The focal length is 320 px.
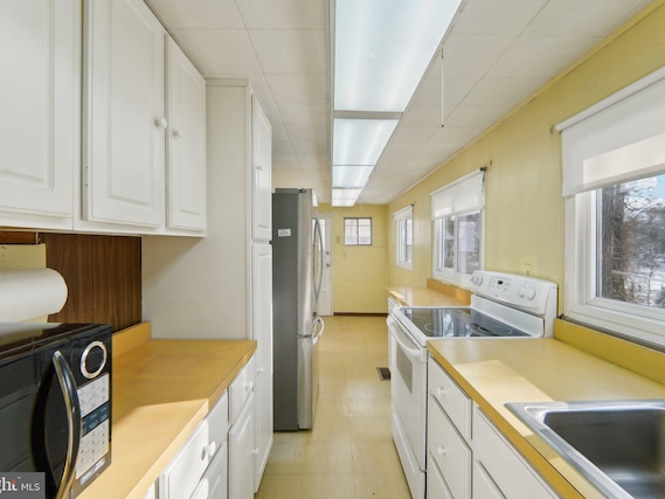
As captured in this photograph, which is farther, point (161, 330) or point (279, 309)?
point (279, 309)

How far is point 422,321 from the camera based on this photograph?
2.06 meters

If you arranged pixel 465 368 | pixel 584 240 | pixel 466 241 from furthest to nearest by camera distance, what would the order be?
pixel 466 241, pixel 584 240, pixel 465 368

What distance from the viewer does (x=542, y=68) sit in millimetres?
1497

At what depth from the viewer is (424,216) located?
4.09m

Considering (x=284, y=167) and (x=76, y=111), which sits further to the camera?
(x=284, y=167)

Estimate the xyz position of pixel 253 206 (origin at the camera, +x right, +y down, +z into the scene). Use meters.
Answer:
(-0.42, -0.23, 1.72)

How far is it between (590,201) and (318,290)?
1.81 meters

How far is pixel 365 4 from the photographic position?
1.05m

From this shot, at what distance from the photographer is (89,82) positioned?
85 cm

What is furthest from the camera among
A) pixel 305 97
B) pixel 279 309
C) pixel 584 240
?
pixel 279 309

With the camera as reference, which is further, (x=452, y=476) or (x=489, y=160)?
(x=489, y=160)

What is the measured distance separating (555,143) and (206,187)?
1.81 m

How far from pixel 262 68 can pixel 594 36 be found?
1.42 meters

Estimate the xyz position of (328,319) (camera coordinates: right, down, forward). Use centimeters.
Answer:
(-6, 134, 615)

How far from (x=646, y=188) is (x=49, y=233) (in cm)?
225

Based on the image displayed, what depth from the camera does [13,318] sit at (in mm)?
844

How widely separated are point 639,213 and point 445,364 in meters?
0.99

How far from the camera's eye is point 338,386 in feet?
10.5

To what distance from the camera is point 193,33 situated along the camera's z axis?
132cm

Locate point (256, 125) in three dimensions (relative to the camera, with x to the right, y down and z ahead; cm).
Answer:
(-41, -68, 177)

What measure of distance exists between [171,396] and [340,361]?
304cm

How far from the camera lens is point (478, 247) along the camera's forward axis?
271cm
